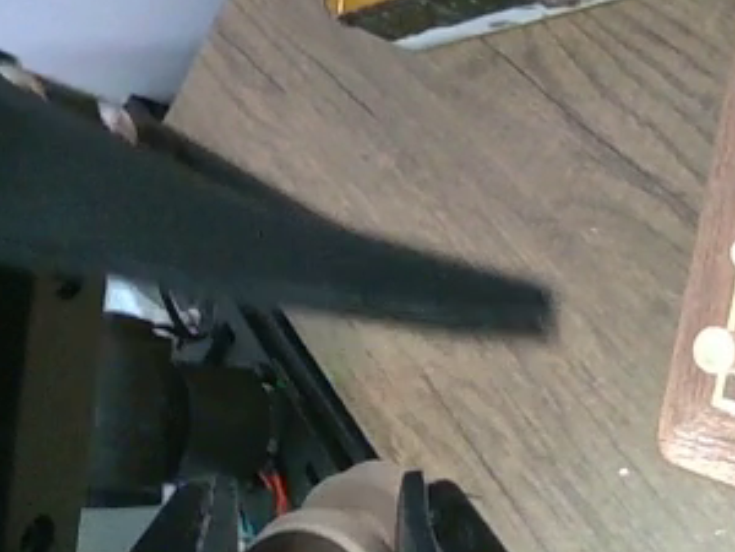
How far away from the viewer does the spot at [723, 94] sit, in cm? About 35.8 cm.
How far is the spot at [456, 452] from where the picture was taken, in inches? About 17.0 in.
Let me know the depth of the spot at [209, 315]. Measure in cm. About 56.4 cm.
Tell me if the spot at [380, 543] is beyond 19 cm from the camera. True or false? False.
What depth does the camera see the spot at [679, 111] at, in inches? About 14.6 in.
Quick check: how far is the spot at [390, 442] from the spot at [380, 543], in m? About 0.371 m.
